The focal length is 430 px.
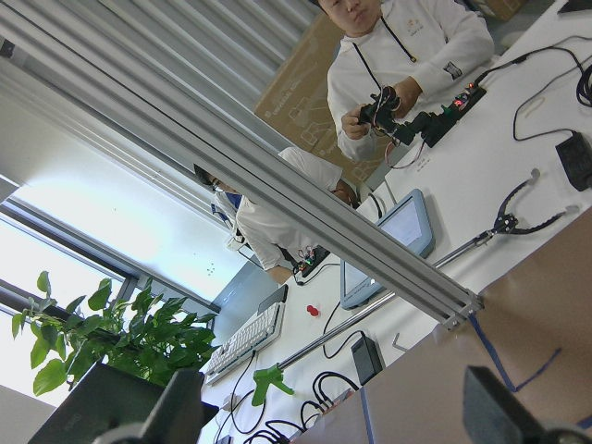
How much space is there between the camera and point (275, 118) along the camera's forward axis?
295.4 centimetres

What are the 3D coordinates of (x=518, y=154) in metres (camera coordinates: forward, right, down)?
(0.878, 0.450, -0.137)

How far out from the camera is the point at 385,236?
583 mm

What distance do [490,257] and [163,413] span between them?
776mm

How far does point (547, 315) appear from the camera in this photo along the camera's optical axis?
0.554 m

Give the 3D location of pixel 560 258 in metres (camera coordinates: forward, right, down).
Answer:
(0.583, 0.356, 0.050)

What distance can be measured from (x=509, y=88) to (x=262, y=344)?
98.8 centimetres

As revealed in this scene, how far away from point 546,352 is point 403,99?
0.970m

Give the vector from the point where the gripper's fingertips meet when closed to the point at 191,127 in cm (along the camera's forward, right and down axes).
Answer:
(32.8, -13.3, -16.5)

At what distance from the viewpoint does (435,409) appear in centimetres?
61.8

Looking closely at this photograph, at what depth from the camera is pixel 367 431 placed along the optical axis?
0.701 meters

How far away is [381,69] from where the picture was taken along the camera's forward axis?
4.866ft

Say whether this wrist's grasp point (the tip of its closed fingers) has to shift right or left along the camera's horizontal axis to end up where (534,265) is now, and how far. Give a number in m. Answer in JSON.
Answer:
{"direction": "right", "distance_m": 0.325}

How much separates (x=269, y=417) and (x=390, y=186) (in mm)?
708

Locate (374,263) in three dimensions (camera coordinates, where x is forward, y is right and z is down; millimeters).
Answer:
(591, 105, 57)

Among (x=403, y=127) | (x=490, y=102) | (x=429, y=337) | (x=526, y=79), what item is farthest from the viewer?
(x=403, y=127)

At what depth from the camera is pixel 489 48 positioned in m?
1.338

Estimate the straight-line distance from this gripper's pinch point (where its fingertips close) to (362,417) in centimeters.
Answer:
63.7

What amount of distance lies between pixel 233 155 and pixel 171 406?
1.340 ft

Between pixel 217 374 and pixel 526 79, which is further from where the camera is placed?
pixel 217 374

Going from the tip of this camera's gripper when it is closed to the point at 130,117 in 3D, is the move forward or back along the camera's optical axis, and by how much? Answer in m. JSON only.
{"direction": "forward", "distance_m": 0.318}

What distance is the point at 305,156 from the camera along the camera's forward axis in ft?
5.550

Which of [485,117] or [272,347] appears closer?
[485,117]

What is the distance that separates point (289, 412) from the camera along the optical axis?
3.365ft

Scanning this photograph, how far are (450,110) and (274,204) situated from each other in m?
0.815

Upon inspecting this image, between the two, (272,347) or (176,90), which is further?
(272,347)

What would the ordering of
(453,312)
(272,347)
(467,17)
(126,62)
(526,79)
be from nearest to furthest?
(126,62) → (453,312) → (526,79) → (272,347) → (467,17)
